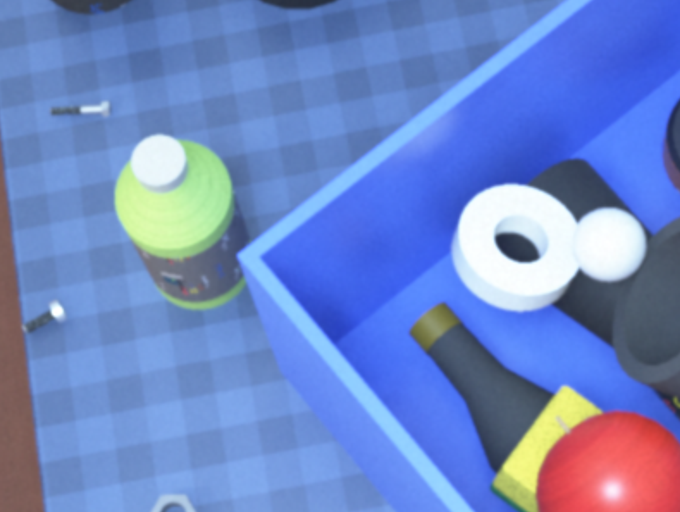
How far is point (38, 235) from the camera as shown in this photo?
3.649ft

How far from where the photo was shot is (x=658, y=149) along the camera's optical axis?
3.604 ft

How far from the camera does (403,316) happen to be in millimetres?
1073

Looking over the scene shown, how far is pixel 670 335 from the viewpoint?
0.942 m

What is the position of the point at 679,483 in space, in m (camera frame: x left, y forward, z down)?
(-0.169, 0.857, 0.113)

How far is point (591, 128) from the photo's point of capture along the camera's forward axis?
1082 mm

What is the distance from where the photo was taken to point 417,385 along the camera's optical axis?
3.470 feet

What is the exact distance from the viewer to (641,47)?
102.0 cm

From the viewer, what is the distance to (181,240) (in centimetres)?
97.6

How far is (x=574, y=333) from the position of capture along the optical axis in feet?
3.483
